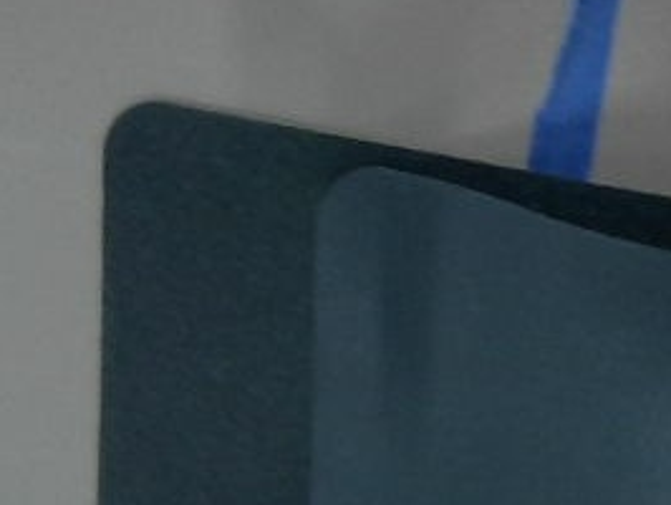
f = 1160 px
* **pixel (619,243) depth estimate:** 17 cm
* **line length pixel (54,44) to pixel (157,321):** 5 cm
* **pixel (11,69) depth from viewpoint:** 21 cm
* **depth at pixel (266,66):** 19 cm
